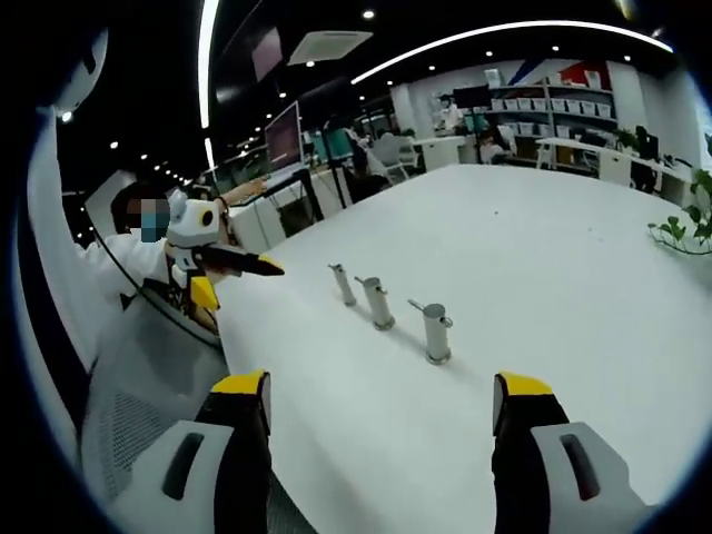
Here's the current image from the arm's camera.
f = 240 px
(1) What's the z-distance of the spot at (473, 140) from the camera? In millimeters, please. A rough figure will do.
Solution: 3189
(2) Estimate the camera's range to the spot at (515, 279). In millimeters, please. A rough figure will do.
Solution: 281
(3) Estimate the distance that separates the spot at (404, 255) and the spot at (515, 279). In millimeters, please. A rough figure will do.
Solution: 197
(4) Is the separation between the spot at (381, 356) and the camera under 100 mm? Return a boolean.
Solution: False
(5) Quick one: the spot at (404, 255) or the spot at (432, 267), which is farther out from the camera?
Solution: spot at (404, 255)
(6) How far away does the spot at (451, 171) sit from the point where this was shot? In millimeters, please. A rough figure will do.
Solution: 940
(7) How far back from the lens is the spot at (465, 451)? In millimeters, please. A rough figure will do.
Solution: 134
